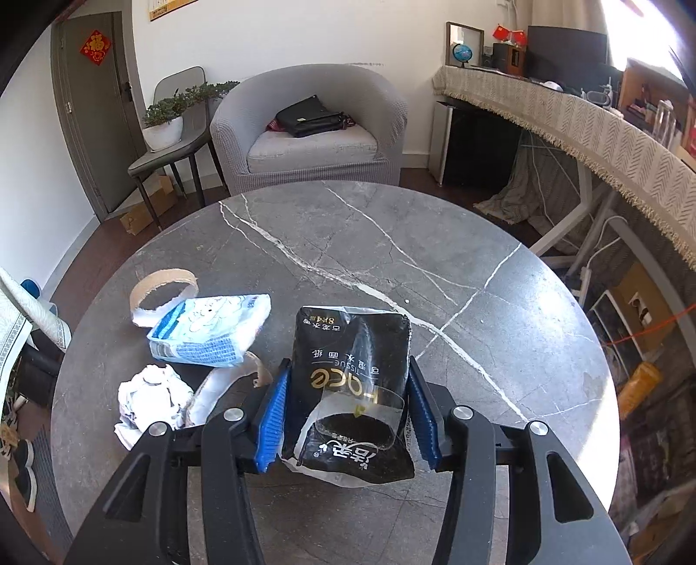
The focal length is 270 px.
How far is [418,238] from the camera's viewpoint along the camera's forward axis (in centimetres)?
22.7

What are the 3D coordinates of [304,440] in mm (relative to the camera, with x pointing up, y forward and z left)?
(-58, 92, 17)

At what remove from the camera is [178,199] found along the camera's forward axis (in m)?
1.43

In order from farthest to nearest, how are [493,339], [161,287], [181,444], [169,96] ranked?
[169,96], [161,287], [493,339], [181,444]

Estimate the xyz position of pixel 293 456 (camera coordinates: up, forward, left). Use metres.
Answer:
(-0.065, 0.090, 0.021)

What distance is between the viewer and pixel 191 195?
1.45m

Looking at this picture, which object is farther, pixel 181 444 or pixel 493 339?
pixel 493 339

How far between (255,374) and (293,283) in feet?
0.25

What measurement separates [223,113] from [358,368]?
985mm

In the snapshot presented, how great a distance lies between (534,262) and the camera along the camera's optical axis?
20.6cm

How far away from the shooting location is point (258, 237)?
0.24 m

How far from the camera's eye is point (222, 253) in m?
0.22

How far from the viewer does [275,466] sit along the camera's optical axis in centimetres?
11.3

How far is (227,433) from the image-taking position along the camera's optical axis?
0.07m

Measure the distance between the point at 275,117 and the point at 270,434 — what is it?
4.503ft

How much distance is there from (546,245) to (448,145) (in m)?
0.73

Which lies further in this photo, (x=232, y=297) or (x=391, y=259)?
(x=391, y=259)

